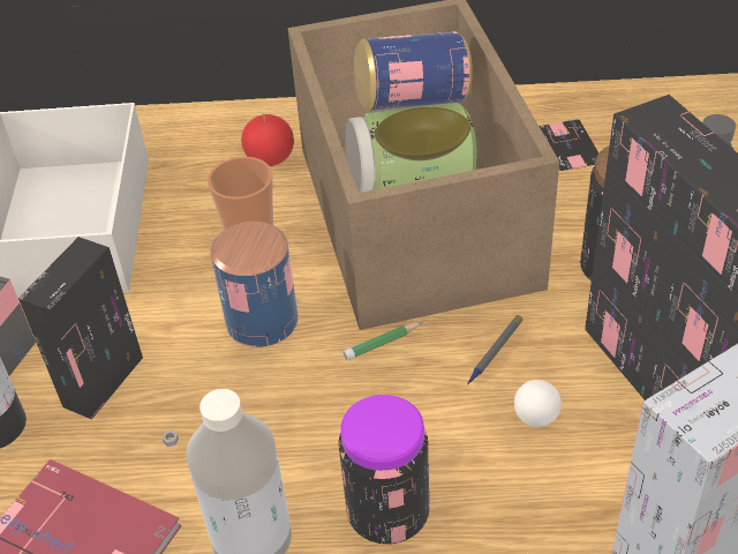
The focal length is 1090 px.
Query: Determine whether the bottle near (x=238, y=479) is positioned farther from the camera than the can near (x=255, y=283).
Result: no
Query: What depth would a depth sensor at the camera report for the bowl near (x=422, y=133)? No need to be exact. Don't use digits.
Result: forty-four inches
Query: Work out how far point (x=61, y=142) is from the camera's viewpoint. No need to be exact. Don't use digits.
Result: fifty inches
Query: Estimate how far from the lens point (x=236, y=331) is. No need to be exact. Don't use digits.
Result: forty-two inches
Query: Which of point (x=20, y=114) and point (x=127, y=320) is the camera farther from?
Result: point (x=20, y=114)
